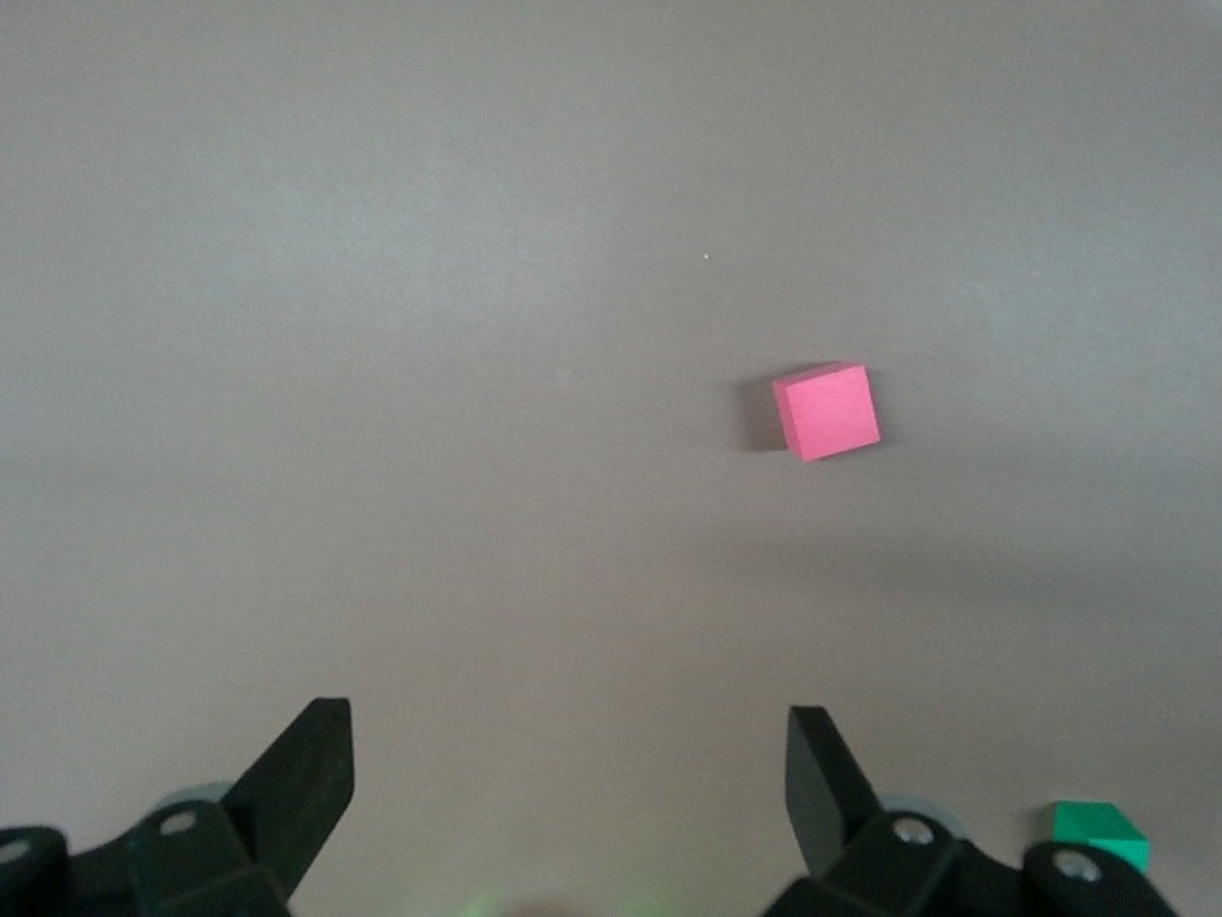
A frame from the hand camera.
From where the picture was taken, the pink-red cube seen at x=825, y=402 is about 54.9 centimetres away.
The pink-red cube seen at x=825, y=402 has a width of 6.6 centimetres.
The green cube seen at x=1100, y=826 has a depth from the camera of 63.3 centimetres.
